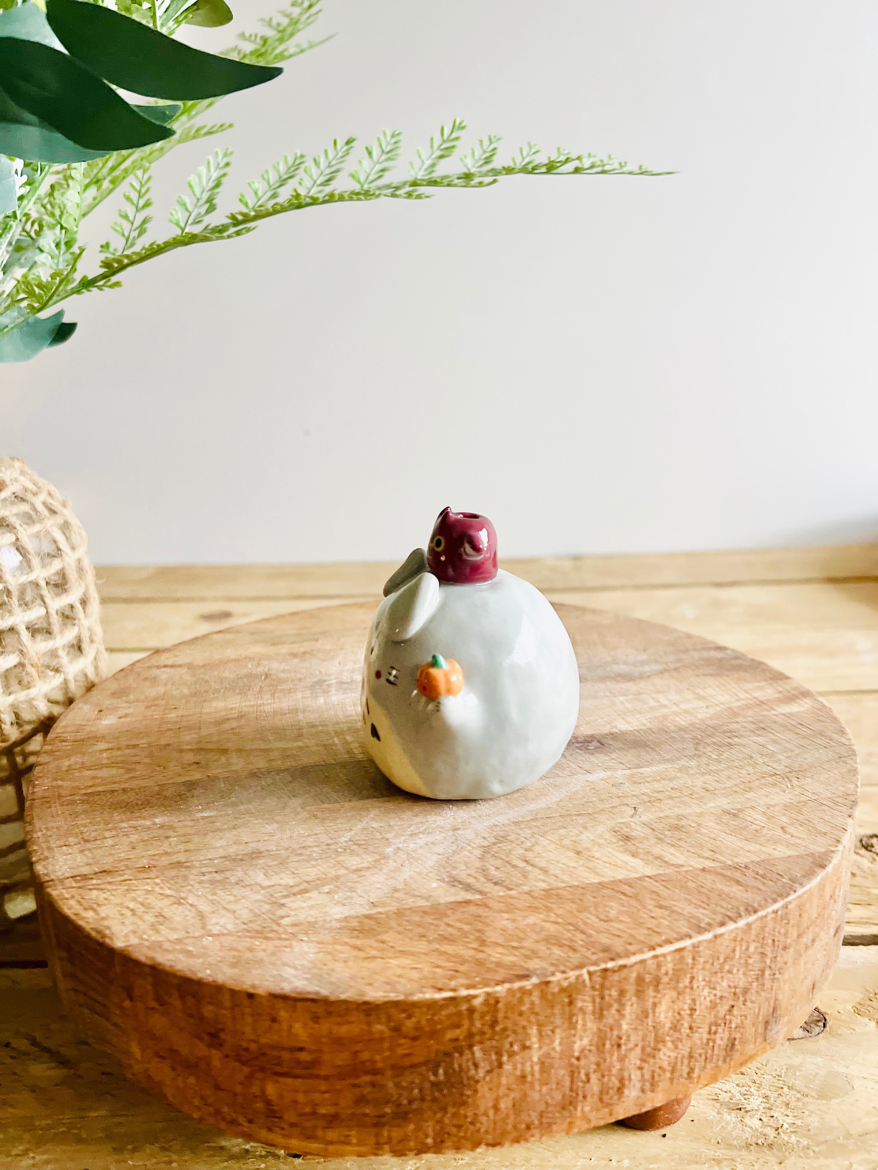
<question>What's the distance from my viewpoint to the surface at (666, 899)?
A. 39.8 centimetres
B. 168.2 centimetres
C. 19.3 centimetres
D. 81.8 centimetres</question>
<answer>A</answer>
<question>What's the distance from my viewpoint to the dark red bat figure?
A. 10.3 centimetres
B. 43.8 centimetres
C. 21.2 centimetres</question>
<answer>B</answer>
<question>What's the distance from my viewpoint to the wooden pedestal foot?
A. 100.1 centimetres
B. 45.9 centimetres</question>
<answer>B</answer>
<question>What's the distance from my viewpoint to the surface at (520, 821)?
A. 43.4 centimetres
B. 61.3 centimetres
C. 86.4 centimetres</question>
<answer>A</answer>
